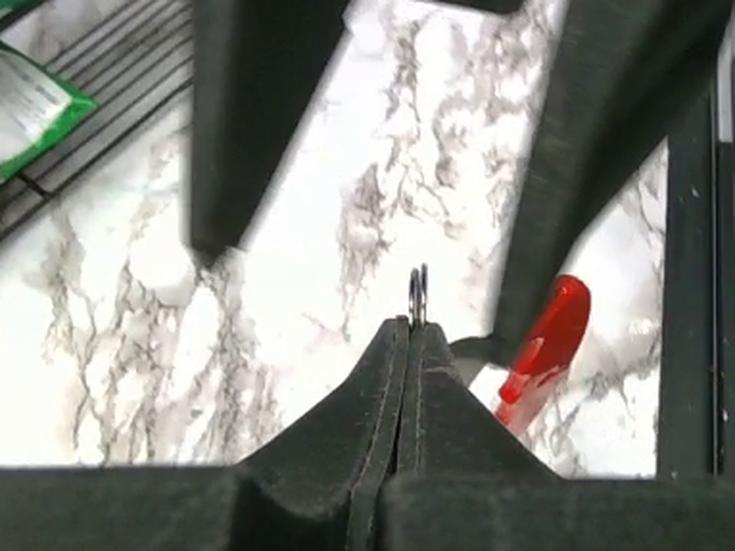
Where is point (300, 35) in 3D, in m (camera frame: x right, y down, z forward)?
(-0.013, -0.046, 0.143)

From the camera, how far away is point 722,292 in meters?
0.47

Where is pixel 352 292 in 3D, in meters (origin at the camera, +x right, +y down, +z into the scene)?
(-0.009, 0.011, 0.495)

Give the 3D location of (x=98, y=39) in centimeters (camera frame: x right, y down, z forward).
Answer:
(-21.4, -19.0, 61.7)

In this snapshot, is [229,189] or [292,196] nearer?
[229,189]

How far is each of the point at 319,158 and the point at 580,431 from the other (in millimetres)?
262

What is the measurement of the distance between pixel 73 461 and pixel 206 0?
40.1 centimetres

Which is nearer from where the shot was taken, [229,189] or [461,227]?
[229,189]

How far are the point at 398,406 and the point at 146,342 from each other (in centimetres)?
41.8

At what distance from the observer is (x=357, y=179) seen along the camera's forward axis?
53.6 cm

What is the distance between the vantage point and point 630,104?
109 mm

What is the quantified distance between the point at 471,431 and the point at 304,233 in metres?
0.43

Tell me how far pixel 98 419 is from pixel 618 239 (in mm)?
349

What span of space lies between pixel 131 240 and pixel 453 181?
0.23 meters

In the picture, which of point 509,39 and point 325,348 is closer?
point 325,348

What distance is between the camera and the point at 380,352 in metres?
0.13

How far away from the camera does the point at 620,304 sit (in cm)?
47.2

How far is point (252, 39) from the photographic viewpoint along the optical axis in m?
0.13

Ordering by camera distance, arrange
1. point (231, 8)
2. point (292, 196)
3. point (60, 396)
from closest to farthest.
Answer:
point (231, 8), point (60, 396), point (292, 196)

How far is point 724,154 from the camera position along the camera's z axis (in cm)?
51.6

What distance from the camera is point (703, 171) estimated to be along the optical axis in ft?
1.69

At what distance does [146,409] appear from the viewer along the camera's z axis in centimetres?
47.3

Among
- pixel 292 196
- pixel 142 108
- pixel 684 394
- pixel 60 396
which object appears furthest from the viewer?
pixel 142 108
